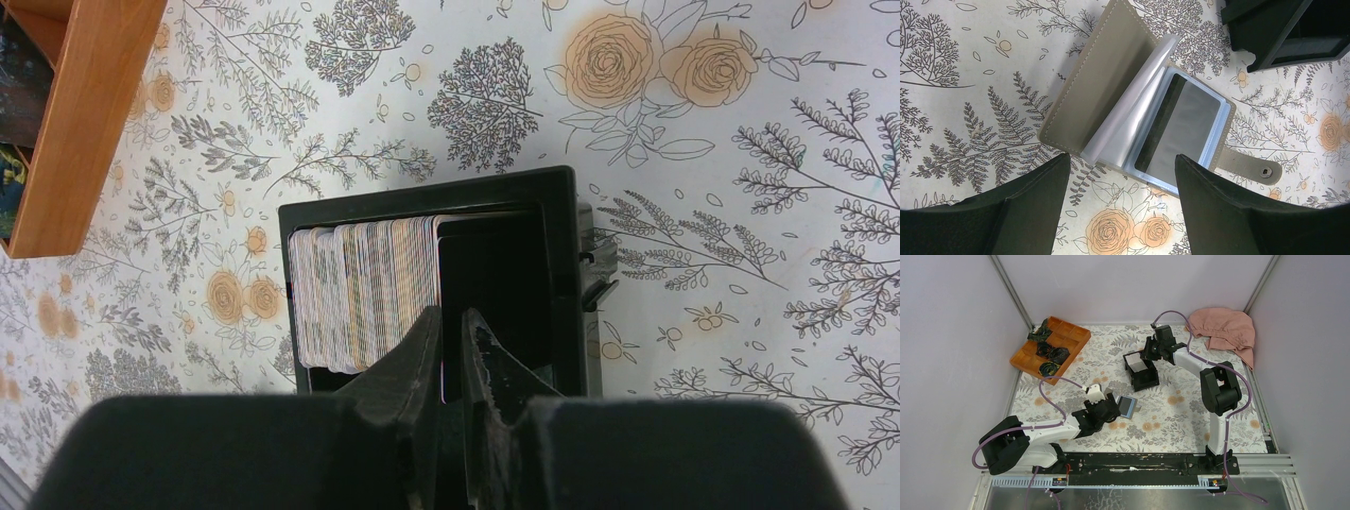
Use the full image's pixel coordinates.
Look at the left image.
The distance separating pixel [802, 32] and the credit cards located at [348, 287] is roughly 7.4 inches.
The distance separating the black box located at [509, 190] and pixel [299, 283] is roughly 3.5 inches.
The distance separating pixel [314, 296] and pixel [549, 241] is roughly 3.5 inches.
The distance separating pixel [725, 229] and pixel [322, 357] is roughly 6.5 inches.
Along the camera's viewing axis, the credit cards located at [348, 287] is 6.5 inches out.
